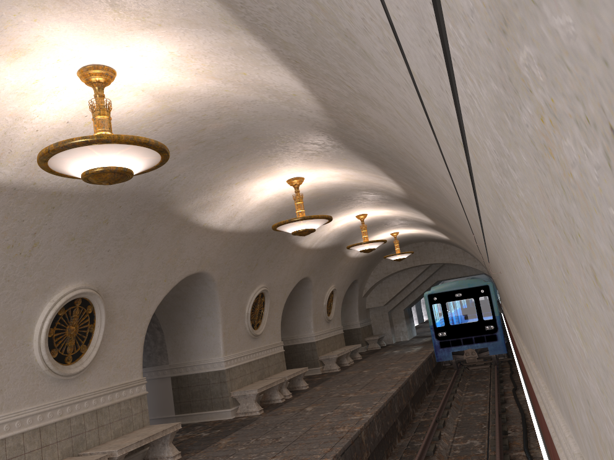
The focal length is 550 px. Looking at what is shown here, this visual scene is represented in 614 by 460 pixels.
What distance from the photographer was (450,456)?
10048 mm

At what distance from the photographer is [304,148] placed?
283 inches

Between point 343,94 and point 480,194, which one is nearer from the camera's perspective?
point 480,194

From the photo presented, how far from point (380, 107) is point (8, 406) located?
560 centimetres

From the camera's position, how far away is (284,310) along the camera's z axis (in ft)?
56.0

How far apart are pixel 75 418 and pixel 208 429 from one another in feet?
11.6

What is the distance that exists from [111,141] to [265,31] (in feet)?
4.97

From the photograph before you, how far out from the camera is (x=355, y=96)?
3509 millimetres

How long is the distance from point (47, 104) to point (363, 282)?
1867 centimetres

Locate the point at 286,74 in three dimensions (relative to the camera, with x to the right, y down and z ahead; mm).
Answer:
(-156, -1173, 4135)

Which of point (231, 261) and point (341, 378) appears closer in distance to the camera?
point (231, 261)

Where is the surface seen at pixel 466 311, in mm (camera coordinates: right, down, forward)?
(4998, 2572, 17248)

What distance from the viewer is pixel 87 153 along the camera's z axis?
160 inches

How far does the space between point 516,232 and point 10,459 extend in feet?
22.2

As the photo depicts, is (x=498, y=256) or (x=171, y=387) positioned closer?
(x=498, y=256)

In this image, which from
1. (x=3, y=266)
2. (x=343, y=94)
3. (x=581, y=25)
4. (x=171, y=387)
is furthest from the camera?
(x=171, y=387)

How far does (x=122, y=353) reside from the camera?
8217 mm

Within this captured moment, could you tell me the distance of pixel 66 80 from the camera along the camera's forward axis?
4541 millimetres

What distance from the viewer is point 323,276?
55.9ft

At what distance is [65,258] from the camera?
6.73 meters

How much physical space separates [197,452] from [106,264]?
324 cm

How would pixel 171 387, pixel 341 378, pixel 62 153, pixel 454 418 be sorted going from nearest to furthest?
pixel 62 153 → pixel 171 387 → pixel 454 418 → pixel 341 378

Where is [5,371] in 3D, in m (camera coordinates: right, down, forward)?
(-3.44, 1.62, 6.23)
